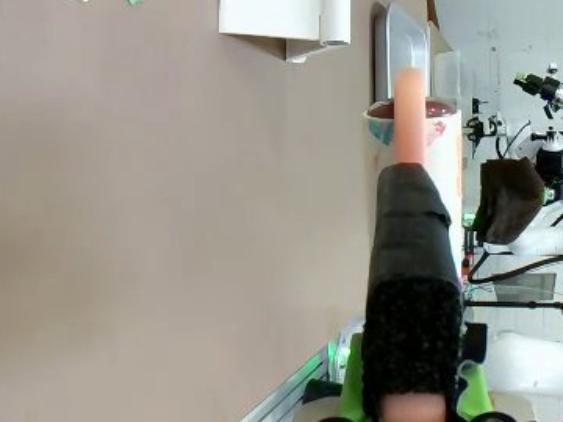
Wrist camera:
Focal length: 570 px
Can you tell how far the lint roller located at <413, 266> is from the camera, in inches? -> 4.1
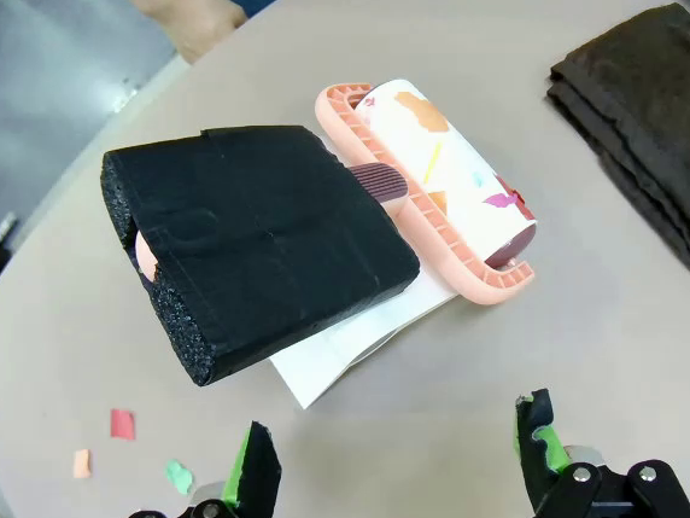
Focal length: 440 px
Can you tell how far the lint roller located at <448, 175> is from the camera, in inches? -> 7.6
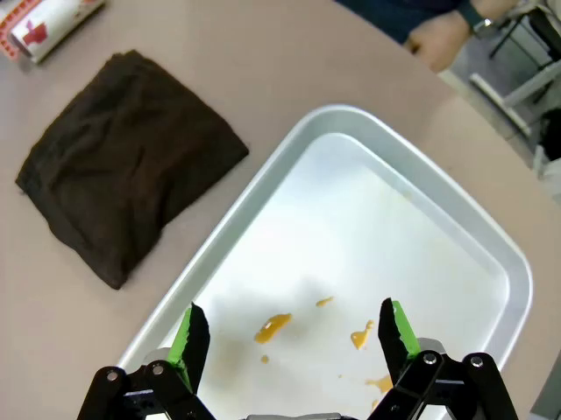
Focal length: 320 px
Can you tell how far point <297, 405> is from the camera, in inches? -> 9.1
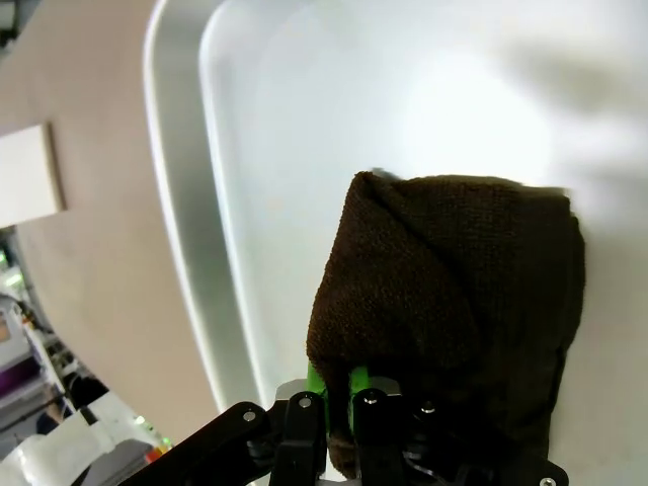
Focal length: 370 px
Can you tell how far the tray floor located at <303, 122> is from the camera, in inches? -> 5.8
